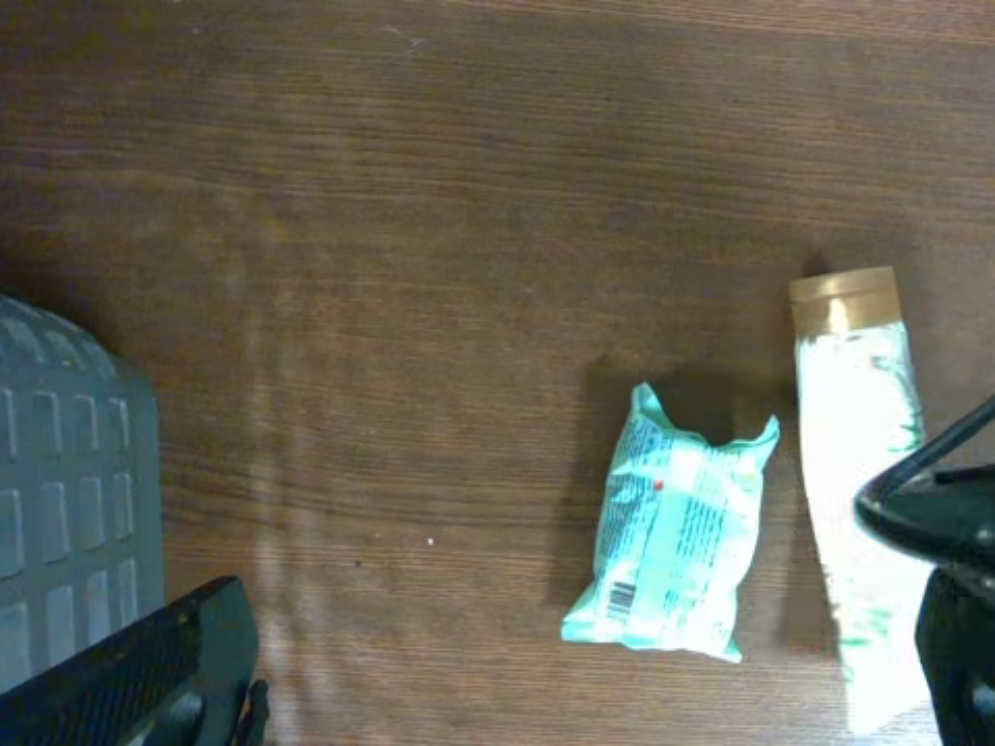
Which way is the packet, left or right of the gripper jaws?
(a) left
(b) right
b
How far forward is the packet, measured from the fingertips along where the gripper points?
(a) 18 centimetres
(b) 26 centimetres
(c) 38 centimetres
a
